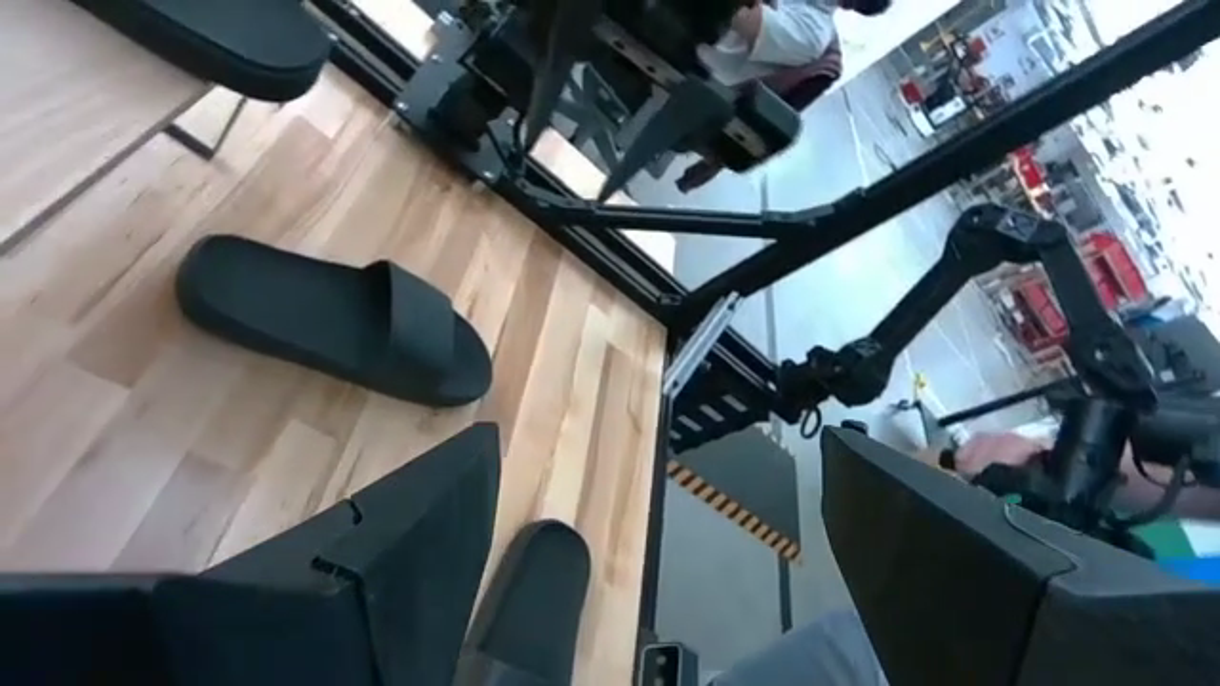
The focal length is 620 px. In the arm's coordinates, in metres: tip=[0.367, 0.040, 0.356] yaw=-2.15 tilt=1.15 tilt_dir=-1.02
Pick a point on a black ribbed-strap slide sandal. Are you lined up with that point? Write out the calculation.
Black ribbed-strap slide sandal: pixel (252, 44)
Spot straight below the gripper: (166, 679)
Gap right in the picture ~ -0.101 m, ignoring height (the point only appears right of the landing spot because of the viewpoint)
Gap up in the picture ~ 0.271 m
Picture right, in the arm's axes = (cos(yaw), sin(yaw)) = (cos(-2.15), sin(-2.15)) = (-0.547, -0.837)
Picture up, in the arm's axes = (-sin(yaw), cos(yaw)) = (0.837, -0.547)
Move = gap right * picture right + gap up * picture up = -0.101 * (-0.547, -0.837) + 0.271 * (0.837, -0.547) = (0.282, -0.064) m
New position = tip + move = (0.367, 0.040) + (0.282, -0.064) = (0.649, -0.024) m
Distance to move = sqrt(0.282**2 + (-0.064)**2) = 0.289 m
Lined up (within 0.02 m)? 0.289 >= 0.02, so no
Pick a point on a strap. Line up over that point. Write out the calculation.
Strap: pixel (416, 303)
Spot straight below the gripper: (166, 679)
Gap right in the picture ~ 0.063 m
Gap up in the picture ~ 0.260 m
Picture right, in the arm's axes = (cos(yaw), sin(yaw)) = (cos(-2.15), sin(-2.15)) = (-0.547, -0.837)
Picture up, in the arm's axes = (-sin(yaw), cos(yaw)) = (0.837, -0.547)
Move = gap right * picture right + gap up * picture up = 0.063 * (-0.547, -0.837) + 0.260 * (0.837, -0.547) = (0.183, -0.195) m
New position = tip + move = (0.367, 0.040) + (0.183, -0.195) = (0.550, -0.155) m
Distance to move = sqrt(0.183**2 + (-0.195)**2) = 0.267 m
Lined up before moving (within 0.02 m)? 0.267 >= 0.02, so no
